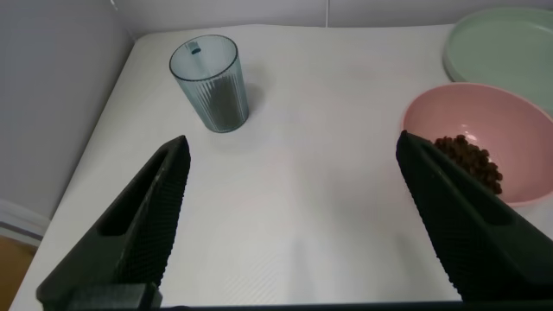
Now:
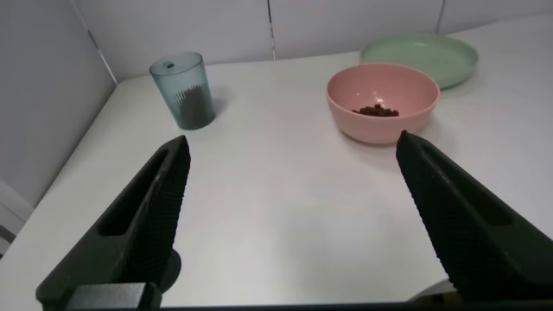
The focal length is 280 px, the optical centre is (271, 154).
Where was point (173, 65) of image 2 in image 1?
[199, 50]
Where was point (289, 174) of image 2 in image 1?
[334, 225]
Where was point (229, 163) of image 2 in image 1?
[262, 194]
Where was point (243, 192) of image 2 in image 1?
[276, 242]
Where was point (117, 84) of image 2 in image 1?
[134, 40]
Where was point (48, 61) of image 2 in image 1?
[47, 32]
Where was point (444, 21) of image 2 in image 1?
out of view
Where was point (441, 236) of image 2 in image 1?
on the gripper
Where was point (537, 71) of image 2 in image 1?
out of view
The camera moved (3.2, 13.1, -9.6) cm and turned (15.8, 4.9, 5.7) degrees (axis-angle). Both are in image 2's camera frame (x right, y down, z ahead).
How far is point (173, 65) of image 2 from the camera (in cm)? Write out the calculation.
Match in image 1: (199, 50)
Lens distortion: small
Corrected for the turn = (199, 50) rotated by (-15.8, -4.9, -5.7) degrees = (172, 138)
Parallax in y = 138 - 65 = 73 px
Pixels from centre = 138 - 154 = -16 px
Depth = (focal length * move down - pixels from centre * move ahead) / parallax = (280 * 13.1 - (-16) * (-9.6)) / 73 = (3668 - 153.6) / 73 = 3514.4 / 73 = 48.1 cm
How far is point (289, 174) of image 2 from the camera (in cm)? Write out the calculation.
Match in image 1: (334, 225)
Lens distortion: small
Corrected for the turn = (334, 225) rotated by (-15.8, -4.9, -5.7) degrees = (326, 307)
Parallax in y = 307 - 174 = 133 px
Pixels from centre = 307 - 154 = 153 px
Depth = (focal length * move down - pixels from centre * move ahead) / parallax = (280 * 13.1 - 153 * (-9.6)) / 133 = (3668 - (-1468.8)) / 133 = 5136.8 / 133 = 38.6 cm
